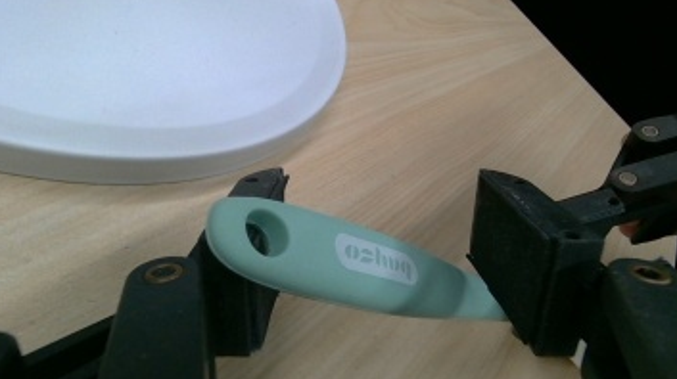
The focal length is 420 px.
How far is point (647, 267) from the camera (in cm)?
7.3
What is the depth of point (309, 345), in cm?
12.2
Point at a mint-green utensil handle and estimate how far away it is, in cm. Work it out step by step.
Location: (350, 268)
Opposite edges: (345, 304), (367, 229)
Size in the image = √((367 − 345)² + (304 − 229)²) = 78 px
True size ≈ 1.7 cm
Distance from the camera = focal length × true size ÷ size in the image = 420 × 1.7 ÷ 78 = 9.2 cm
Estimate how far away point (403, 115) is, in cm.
21.3
